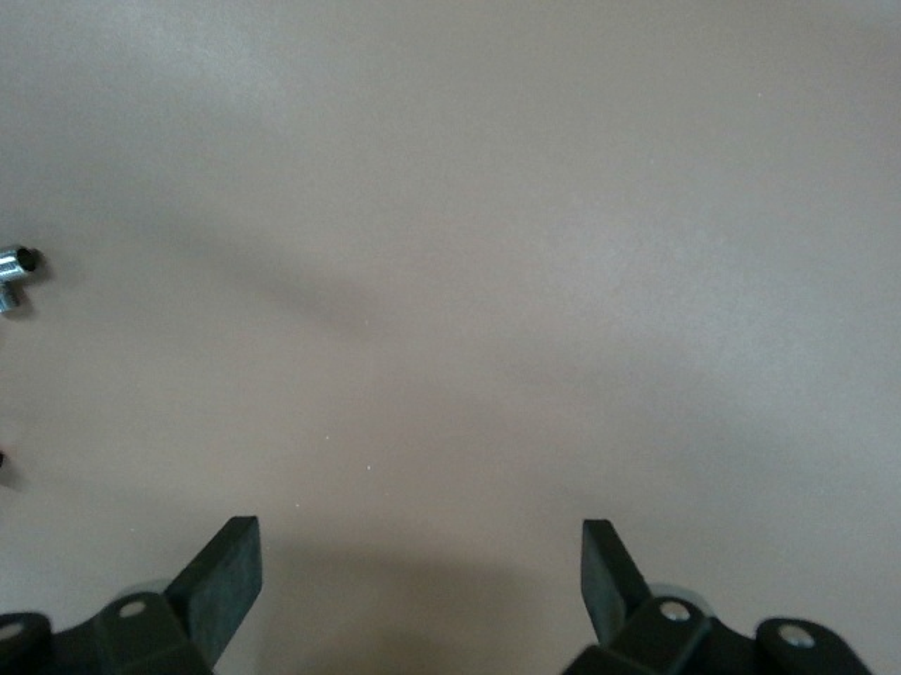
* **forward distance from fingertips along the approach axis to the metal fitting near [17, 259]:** 17 centimetres.
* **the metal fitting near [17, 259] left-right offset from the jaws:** Left: 25 centimetres.
